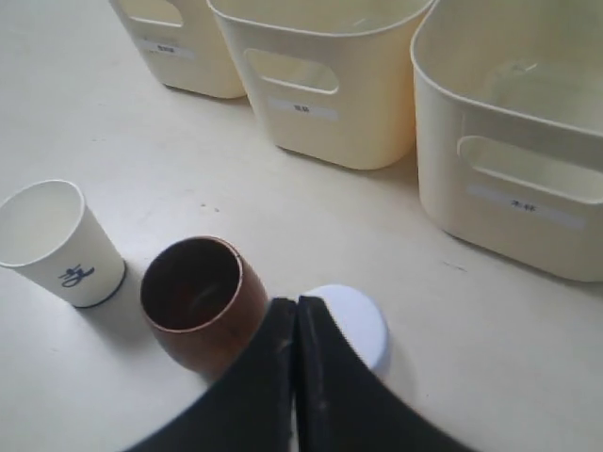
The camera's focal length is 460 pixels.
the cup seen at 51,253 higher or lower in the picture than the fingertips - higher
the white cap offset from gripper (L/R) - 2.2 centimetres right
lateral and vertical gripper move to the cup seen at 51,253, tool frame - 16.3 centimetres left, 6.6 centimetres down
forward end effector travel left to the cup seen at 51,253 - 18.1 centimetres
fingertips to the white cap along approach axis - 4.4 centimetres
